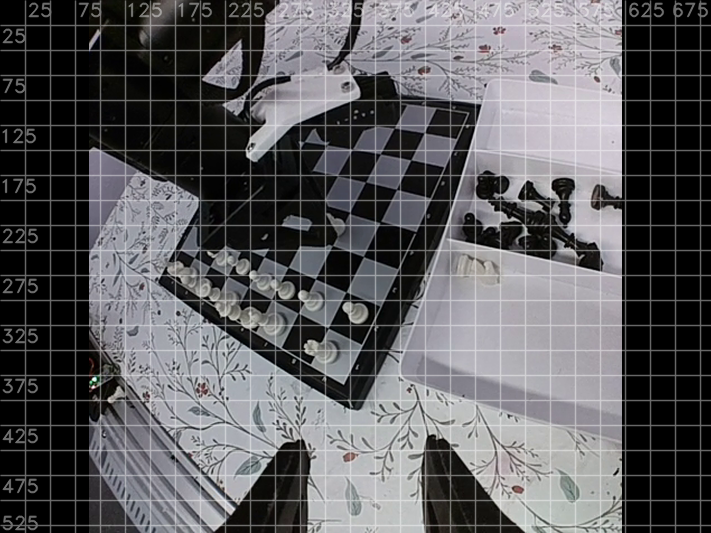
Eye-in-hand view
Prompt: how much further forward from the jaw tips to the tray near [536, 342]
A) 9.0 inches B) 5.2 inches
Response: B

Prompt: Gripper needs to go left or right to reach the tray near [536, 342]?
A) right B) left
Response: A

